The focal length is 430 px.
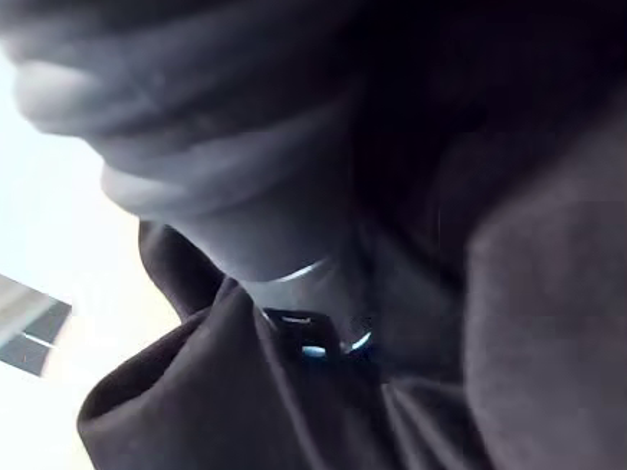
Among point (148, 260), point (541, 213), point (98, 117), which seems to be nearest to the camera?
point (98, 117)

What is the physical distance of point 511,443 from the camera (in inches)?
2.66

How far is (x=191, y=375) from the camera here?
8.0 centimetres

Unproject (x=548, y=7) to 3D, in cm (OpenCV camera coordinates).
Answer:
(4.1, -4.0, 7.3)

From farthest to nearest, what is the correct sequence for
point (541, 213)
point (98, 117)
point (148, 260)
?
point (148, 260) > point (541, 213) > point (98, 117)

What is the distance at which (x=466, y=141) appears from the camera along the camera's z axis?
0.268ft

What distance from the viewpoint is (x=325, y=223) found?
0.228ft

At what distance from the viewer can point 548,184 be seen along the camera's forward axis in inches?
2.83

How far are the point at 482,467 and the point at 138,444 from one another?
5.6 cm

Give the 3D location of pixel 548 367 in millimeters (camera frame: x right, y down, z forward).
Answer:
(37, 21, 67)

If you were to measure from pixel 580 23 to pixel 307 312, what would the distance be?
0.230ft

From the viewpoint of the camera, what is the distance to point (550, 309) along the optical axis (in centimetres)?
6.9

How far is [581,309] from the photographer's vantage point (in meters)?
0.067

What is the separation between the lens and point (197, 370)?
0.080m

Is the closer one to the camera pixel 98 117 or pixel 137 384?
pixel 98 117

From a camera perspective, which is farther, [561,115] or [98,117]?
[561,115]

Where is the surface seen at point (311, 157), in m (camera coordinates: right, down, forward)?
(0.000, -0.011, 0.060)

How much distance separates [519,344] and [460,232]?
0.021 m

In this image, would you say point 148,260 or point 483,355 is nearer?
point 483,355

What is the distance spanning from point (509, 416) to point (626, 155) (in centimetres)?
4.6

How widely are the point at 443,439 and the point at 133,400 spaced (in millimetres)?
55

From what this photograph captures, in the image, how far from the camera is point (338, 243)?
2.88 inches
